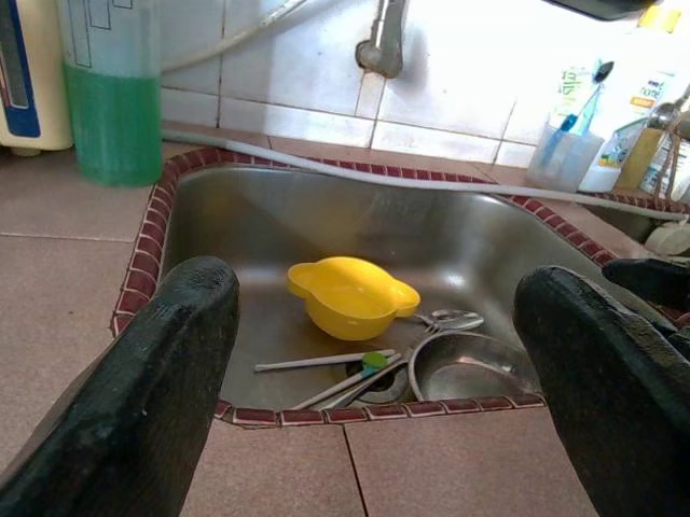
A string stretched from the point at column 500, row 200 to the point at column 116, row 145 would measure 16.0 inches.
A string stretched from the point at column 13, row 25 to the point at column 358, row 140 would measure 13.9 inches.
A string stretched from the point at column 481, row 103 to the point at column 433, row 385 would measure 14.5 inches.
